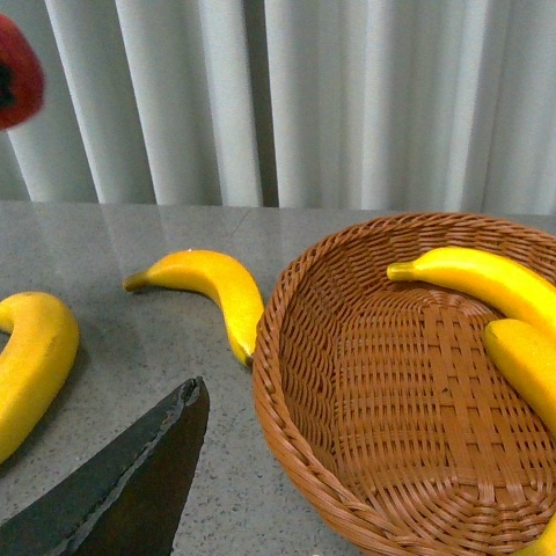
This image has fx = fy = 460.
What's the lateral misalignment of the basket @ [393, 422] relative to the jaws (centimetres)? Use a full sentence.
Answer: The TCP must translate sideways to align with the basket, by 2.2 centimeters right.
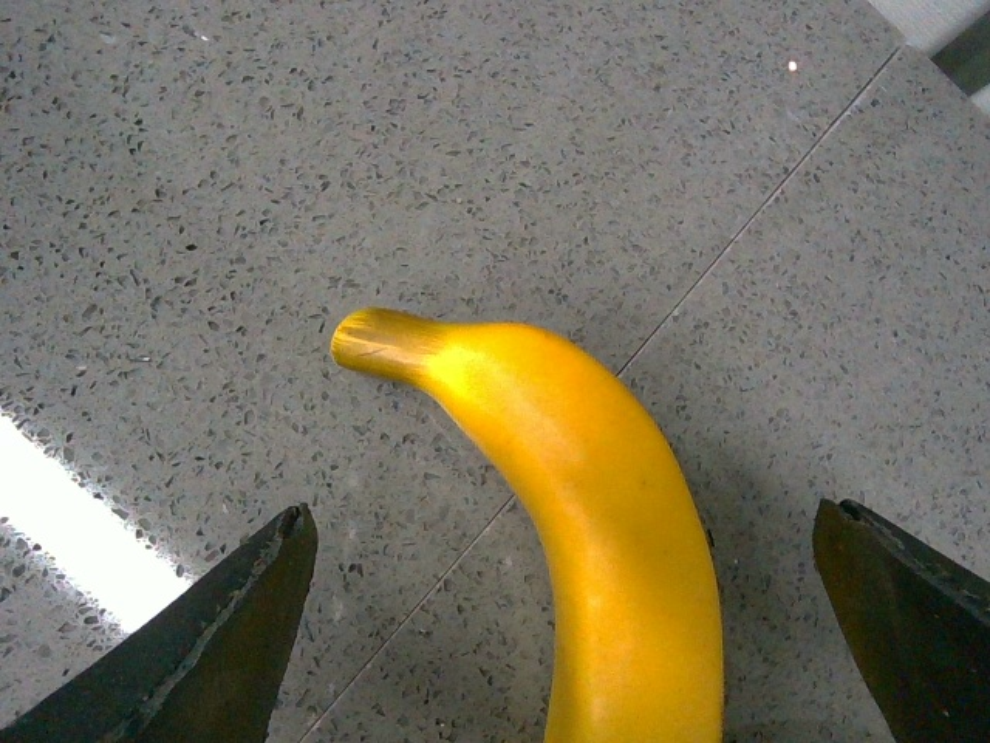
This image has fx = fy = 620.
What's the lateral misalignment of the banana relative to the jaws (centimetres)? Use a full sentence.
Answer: The TCP must translate sideways to align with the banana, by 1.3 centimeters right.
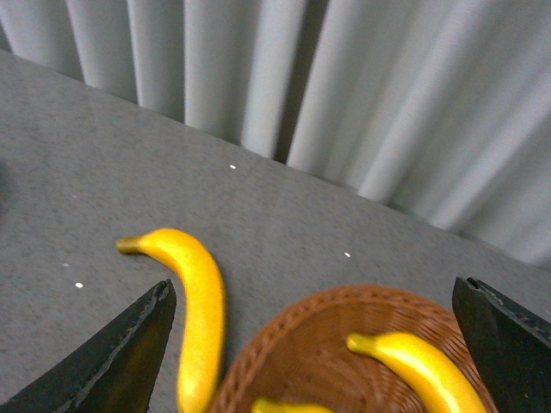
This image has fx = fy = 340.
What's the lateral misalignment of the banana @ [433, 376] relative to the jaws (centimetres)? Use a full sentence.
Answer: The TCP must translate sideways to align with the banana @ [433, 376], by 12.0 centimeters right.
